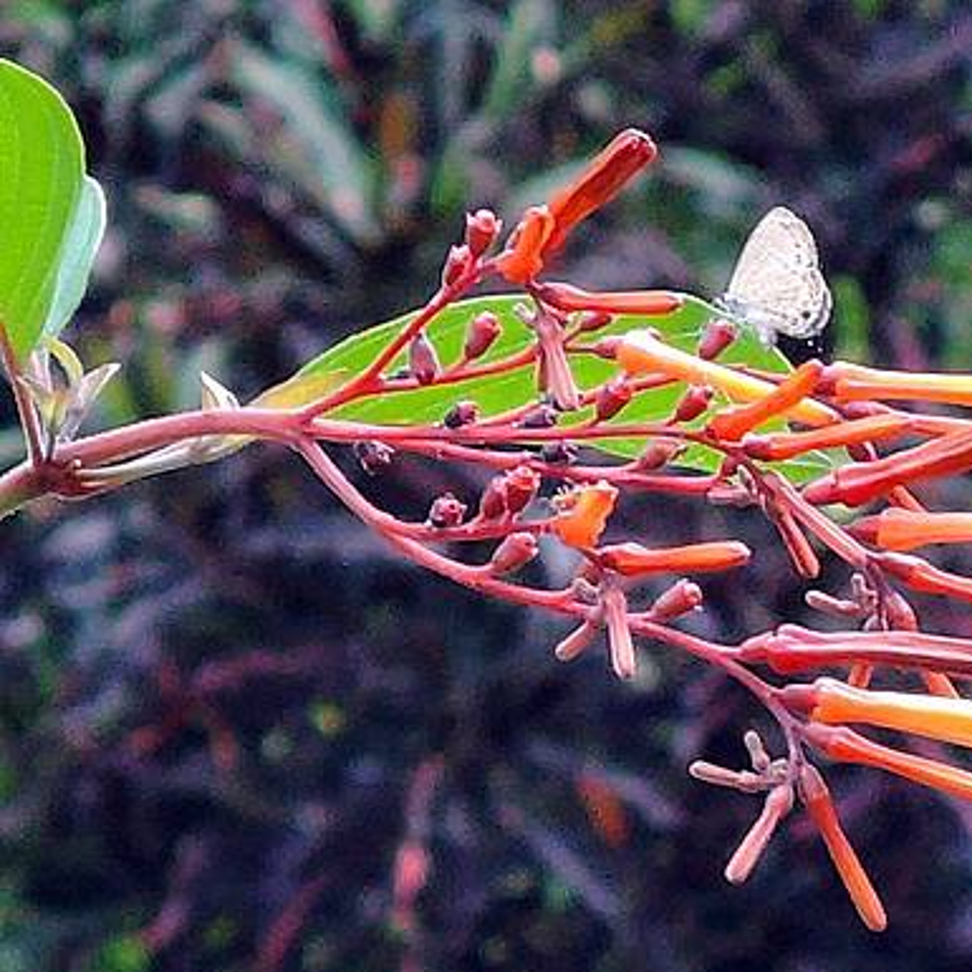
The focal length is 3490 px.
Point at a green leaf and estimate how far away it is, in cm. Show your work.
Position in the image: (521, 382)
Endpoints: (263, 392), (788, 367)
Size in pixels = √((788 − 263)² + (392 − 367)²) = 526 px
Actual size ≈ 5.2 cm
Depth = focal length × actual size / size in pixels = 3490 × 5.2 / 526 = 34.5 cm
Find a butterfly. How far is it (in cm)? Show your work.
Position in the image: (778, 281)
Endpoints: (771, 344), (778, 208)
Size in pixels = √((778 − 771)² + (344 − 208)²) = 136 px
Actual size ≈ 1.3 cm
Depth = focal length × actual size / size in pixels = 3490 × 1.3 / 136 = 33.4 cm
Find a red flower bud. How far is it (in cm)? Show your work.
Position in the image: (766, 405)
Endpoints: (715, 435), (819, 372)
Size in pixels = √((819 − 715)² + (435 − 372)²) = 122 px
Actual size ≈ 1.1 cm
Depth = focal length × actual size / size in pixels = 3490 × 1.1 / 122 = 31.5 cm
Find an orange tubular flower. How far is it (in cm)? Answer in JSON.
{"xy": [874, 652], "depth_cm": 31.7}
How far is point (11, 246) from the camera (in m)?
0.338
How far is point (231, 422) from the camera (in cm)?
31.4
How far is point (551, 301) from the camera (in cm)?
32.4
